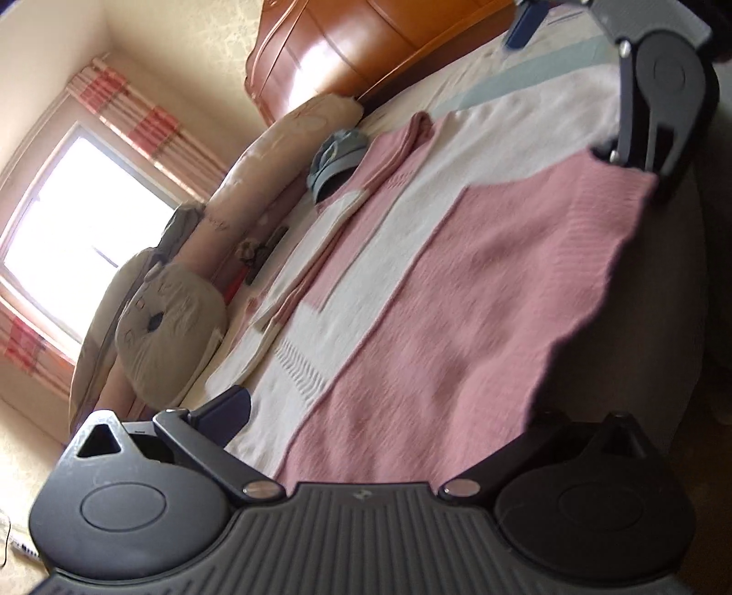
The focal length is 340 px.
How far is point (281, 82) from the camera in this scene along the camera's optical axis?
1.243m

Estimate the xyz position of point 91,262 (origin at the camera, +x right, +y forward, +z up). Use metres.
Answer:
(-2.111, 2.012, 0.368)

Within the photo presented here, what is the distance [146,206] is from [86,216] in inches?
21.30

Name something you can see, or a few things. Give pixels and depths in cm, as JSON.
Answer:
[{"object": "round grey cushion", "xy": [169, 321], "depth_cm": 64.7}, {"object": "blue cap", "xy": [336, 158], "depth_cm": 64.8}, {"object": "long pillow", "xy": [275, 155], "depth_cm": 87.4}, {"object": "wooden headboard", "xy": [366, 51], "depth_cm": 81.8}]

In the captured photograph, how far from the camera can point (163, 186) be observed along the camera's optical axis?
2121 mm

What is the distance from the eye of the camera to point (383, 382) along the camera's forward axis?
19.6 centimetres

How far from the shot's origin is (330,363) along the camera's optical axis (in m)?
0.249

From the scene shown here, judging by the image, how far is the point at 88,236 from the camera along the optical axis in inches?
77.45

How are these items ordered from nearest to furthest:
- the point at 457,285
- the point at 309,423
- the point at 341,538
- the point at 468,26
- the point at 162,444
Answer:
the point at 341,538, the point at 162,444, the point at 457,285, the point at 309,423, the point at 468,26

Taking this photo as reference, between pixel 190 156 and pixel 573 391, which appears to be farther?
pixel 190 156

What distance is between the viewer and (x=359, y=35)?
0.769 m

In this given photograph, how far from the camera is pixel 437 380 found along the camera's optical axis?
16.2cm

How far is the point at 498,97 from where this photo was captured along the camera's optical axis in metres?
0.316

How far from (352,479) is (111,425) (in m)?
0.124

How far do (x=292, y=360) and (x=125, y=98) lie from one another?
9.178 feet

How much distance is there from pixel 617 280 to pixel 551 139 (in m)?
0.146

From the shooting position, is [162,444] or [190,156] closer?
[162,444]

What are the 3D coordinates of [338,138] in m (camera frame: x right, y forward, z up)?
(-0.058, 0.729, 0.400)
